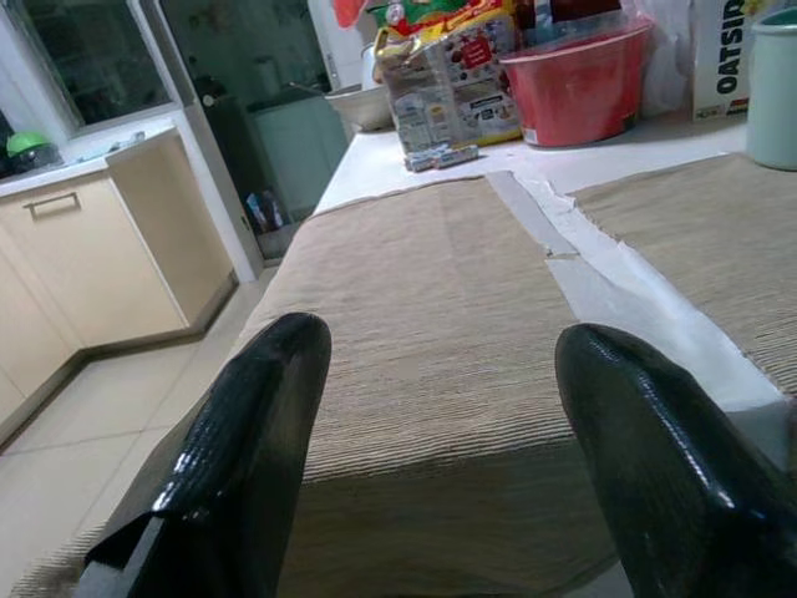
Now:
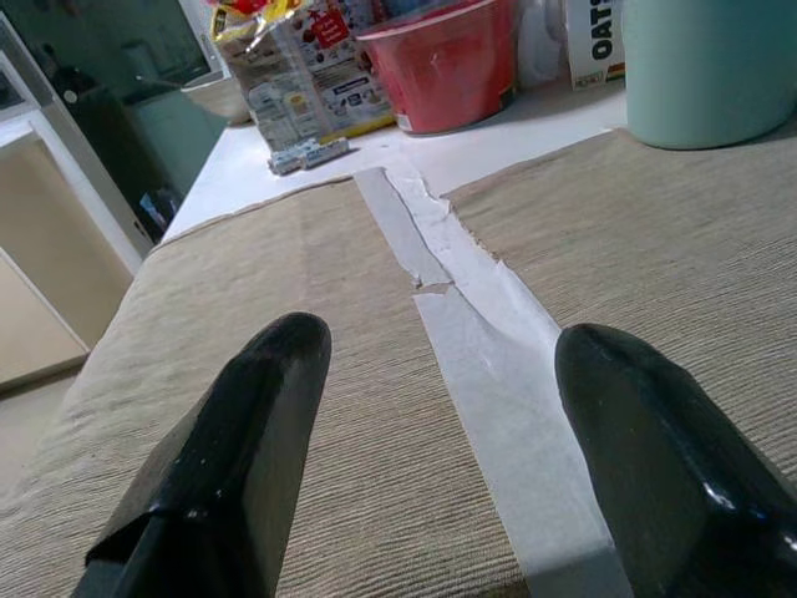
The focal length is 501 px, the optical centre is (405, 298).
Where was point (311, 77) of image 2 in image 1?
[453, 92]
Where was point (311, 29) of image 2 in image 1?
[460, 51]
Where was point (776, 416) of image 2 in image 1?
out of view
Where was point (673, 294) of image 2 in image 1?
[774, 269]
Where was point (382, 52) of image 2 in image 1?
[522, 74]
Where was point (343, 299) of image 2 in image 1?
[484, 259]
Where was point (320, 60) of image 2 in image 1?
[463, 78]
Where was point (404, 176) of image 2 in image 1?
[530, 178]
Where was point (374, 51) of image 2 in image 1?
[514, 73]
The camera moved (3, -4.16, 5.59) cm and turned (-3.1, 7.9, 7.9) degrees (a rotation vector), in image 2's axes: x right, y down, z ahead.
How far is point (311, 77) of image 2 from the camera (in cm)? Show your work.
In image 1: (453, 92)
Lens distortion: small
Corrected for the turn = (453, 92) rotated by (3.1, -7.9, -7.9) degrees = (353, 60)
Shift in x = 353 − 311 = 42 px
Pixels from centre = 353 − 405 = -52 px
Depth = (focal length × move right − pixels from centre × move ahead) / shift = (501 × 3 − (-52) × 5.59) / 42 = (1503 − (-290.68)) / 42 = 1793.68 / 42 = 42.7 cm
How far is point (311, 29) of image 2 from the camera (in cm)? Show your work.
In image 1: (460, 51)
Lens distortion: small
Corrected for the turn = (460, 51) rotated by (3.1, -7.9, -7.9) degrees = (354, 16)
Shift in x = 354 − 311 = 43 px
Pixels from centre = 354 − 405 = -51 px
Depth = (focal length × move right − pixels from centre × move ahead) / shift = (501 × 3 − (-51) × 5.59) / 43 = (1503 − (-285.09)) / 43 = 1788.09 / 43 = 41.6 cm
